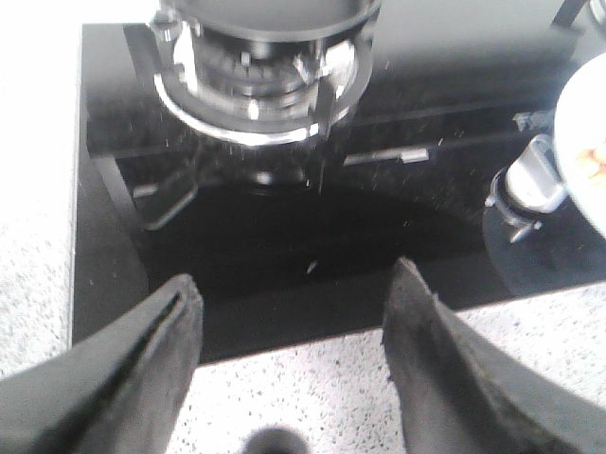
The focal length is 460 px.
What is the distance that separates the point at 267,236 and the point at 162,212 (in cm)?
7.4

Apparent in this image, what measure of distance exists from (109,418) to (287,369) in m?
0.209

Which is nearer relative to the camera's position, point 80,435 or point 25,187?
point 80,435

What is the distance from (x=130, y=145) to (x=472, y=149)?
26.2 centimetres

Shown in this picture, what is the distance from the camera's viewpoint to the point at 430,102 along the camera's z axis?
393mm

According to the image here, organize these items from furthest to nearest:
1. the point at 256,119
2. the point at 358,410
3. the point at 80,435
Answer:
the point at 256,119 > the point at 358,410 > the point at 80,435

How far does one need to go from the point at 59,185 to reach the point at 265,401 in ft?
0.675

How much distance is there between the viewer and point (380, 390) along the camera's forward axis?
0.867ft

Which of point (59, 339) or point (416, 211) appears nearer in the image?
point (59, 339)

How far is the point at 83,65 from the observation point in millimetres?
395

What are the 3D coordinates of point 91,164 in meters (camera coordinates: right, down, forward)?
(-0.153, -0.030, 0.337)

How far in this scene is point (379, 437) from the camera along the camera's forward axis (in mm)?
251

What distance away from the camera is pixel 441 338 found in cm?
8.8

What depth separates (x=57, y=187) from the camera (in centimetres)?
32.6

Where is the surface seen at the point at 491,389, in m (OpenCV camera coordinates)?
(0.028, 0.027, 0.070)

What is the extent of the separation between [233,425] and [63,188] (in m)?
0.199

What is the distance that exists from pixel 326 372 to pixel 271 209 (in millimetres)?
114

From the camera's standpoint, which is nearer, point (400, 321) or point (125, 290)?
point (400, 321)

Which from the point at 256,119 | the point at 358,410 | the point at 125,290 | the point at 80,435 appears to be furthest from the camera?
the point at 256,119

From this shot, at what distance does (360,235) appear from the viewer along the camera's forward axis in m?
0.316

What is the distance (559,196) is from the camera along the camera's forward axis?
0.308m

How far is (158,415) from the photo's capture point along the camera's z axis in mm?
90

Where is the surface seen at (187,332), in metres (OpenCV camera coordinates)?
(-0.026, 0.028, 0.103)
